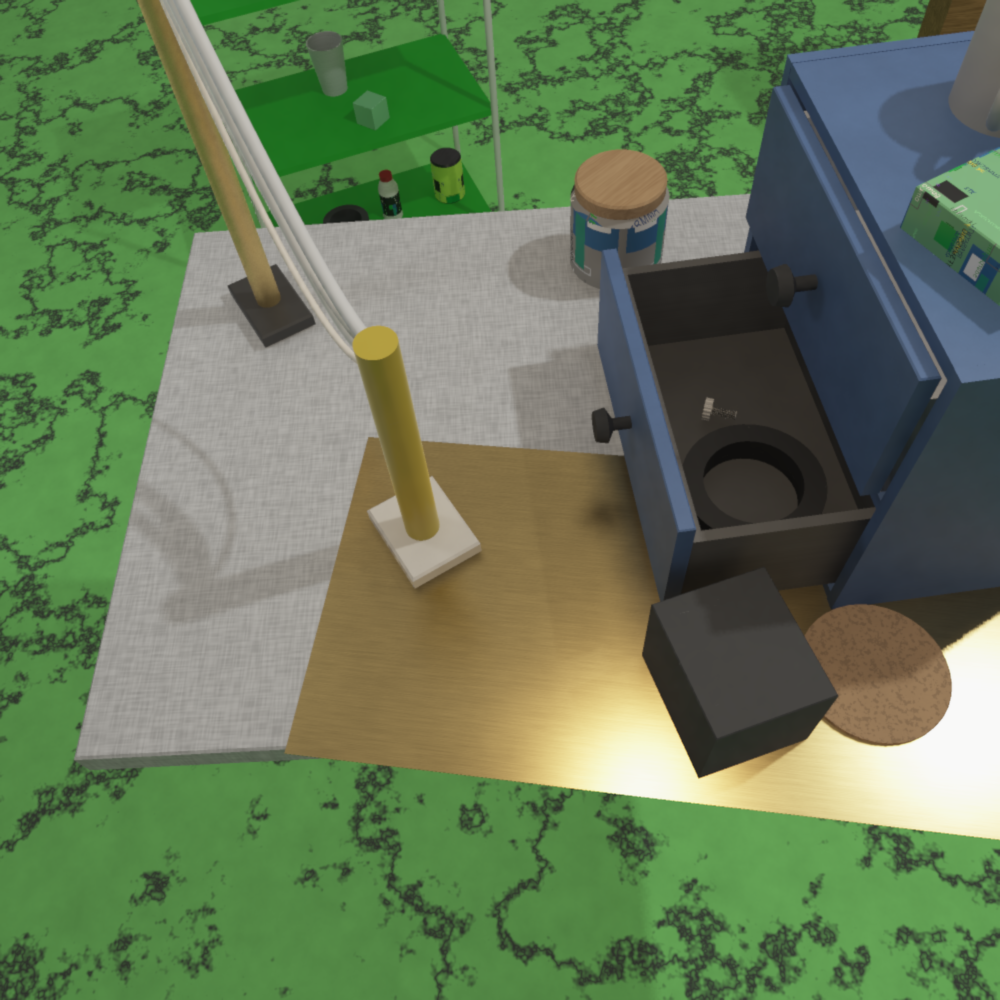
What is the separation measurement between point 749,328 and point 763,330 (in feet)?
0.048

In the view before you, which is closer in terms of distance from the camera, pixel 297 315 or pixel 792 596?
pixel 792 596

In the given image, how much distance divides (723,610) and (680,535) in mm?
56

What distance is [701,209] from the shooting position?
90.7 cm

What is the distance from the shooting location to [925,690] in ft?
2.029

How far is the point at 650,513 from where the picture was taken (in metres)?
0.649

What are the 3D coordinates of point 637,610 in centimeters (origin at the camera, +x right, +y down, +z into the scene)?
(10.3, 8.3, 66.9)

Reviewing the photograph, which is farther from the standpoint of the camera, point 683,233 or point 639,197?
point 683,233

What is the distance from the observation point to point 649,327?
77.4 centimetres

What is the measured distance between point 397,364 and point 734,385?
0.351 m

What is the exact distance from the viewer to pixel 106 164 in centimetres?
236.3

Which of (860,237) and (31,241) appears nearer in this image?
(860,237)

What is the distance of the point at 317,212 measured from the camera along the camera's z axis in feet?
7.163

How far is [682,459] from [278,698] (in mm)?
366

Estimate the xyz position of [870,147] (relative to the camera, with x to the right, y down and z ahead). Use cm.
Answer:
(22.7, -21.6, 54.5)

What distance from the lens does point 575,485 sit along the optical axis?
733 millimetres

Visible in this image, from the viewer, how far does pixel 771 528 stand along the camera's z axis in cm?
58.4

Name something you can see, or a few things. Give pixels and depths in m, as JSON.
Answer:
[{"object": "box", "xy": [735, 671], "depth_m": 0.550}]
